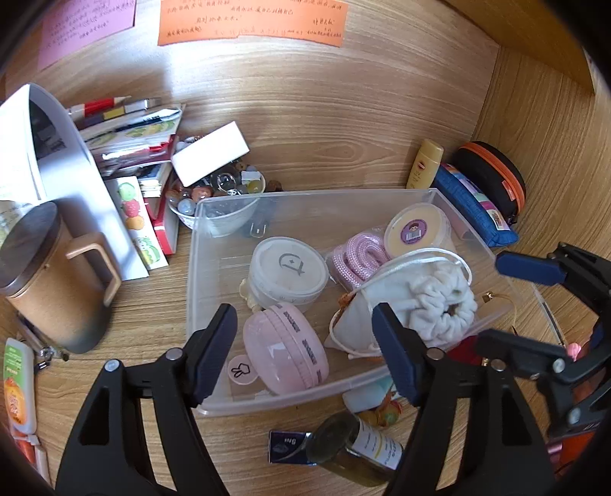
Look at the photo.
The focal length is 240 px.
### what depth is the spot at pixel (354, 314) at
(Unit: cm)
approx. 14.3cm

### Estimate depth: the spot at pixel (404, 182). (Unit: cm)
approx. 39.3cm

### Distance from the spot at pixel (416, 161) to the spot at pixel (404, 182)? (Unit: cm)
approx. 5.8cm

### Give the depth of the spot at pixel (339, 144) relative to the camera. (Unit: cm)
approx. 30.4cm

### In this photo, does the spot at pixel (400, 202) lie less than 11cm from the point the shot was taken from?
no

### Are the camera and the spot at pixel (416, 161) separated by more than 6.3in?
yes

